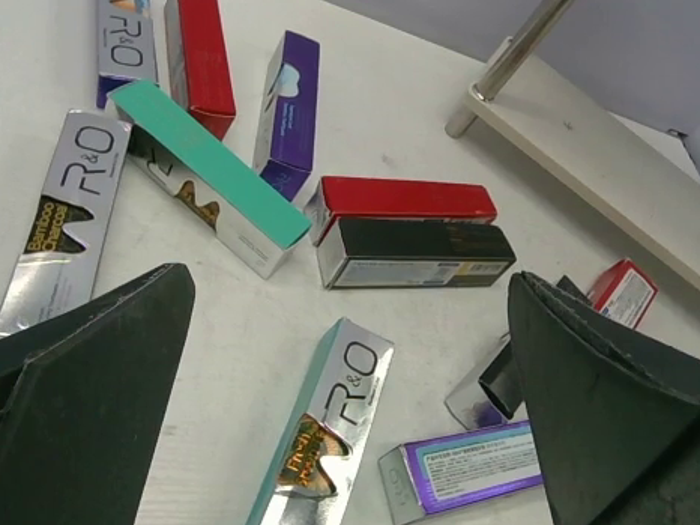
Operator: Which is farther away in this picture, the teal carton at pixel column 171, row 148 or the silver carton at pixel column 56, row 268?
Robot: The teal carton
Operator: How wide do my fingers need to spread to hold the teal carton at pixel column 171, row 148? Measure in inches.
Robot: 2.2 inches
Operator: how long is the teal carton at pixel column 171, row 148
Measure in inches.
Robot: 7.2 inches
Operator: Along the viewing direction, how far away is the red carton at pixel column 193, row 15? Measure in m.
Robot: 0.551 meters
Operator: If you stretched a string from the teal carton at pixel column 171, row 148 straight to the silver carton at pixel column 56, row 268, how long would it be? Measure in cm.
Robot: 12.7 centimeters
